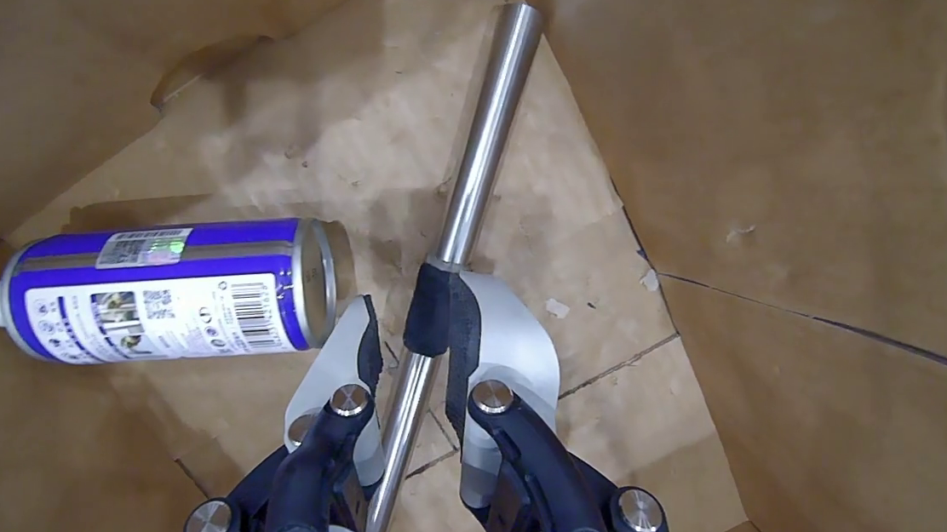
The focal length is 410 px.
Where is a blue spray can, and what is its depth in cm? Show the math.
Position in the image: (168, 293)
Edge pixels: (156, 226), (164, 358)
Span in pixels = √((164 - 156)² + (358 - 226)²) = 132 px
Physical span ≈ 4.1 cm
Distance from the camera = focal length · physical span / span in pixels = 410 · 4.1 / 132 = 12.7 cm
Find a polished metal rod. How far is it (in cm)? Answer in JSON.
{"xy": [481, 145], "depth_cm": 14.4}
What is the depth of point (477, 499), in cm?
8.7
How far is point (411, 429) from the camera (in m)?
0.167
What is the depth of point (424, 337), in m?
0.153
